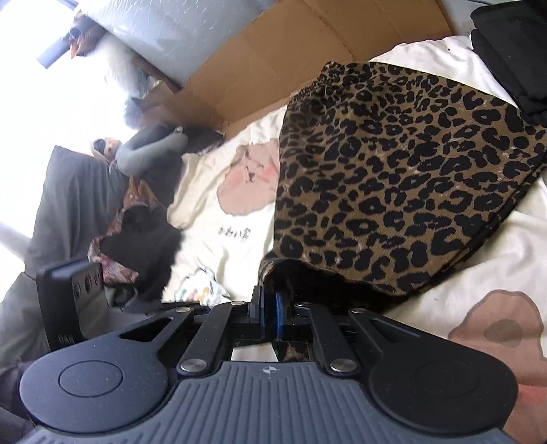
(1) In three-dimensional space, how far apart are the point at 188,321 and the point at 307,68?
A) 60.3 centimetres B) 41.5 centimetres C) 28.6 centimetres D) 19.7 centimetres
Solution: A
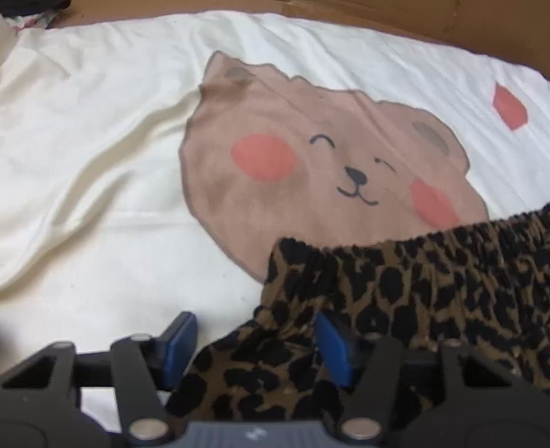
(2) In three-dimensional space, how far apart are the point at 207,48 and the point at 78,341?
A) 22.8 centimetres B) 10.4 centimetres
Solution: A
